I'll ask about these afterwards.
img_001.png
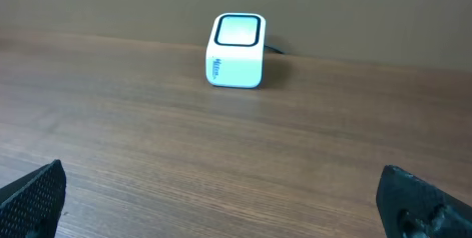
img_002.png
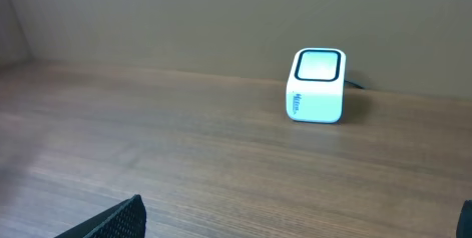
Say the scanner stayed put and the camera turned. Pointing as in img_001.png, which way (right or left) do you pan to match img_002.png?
left
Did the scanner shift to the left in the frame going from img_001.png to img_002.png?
no
